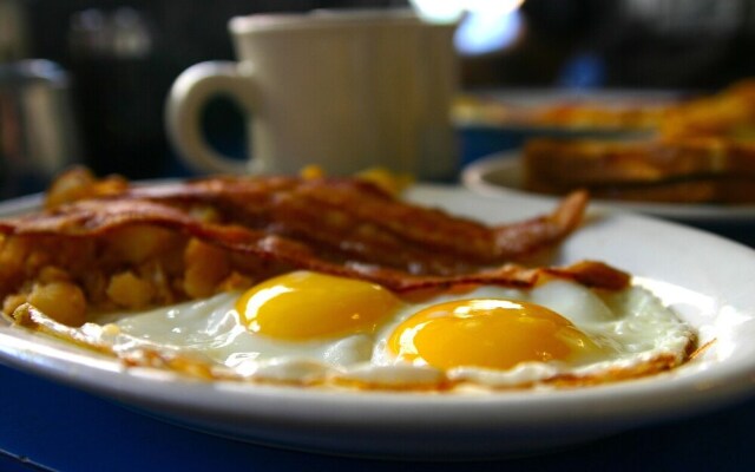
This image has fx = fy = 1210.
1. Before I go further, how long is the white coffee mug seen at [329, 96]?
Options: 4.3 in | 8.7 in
4.3 in
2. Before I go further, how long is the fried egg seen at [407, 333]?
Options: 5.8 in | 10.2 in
5.8 in
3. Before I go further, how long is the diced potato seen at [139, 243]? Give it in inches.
0.7 in
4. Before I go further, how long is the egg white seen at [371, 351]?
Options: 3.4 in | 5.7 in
5.7 in
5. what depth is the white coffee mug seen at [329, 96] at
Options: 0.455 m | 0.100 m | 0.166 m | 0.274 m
0.455 m
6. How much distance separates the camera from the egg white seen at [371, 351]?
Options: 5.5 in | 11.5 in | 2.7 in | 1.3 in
11.5 in
